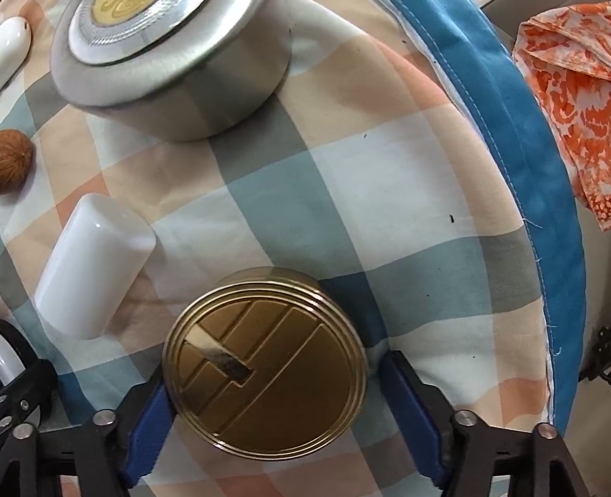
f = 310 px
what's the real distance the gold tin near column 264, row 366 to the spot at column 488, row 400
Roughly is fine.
approximately 9 centimetres

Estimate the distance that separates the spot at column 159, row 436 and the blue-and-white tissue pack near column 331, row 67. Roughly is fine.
blue-and-white tissue pack not found

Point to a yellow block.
yellow block not visible

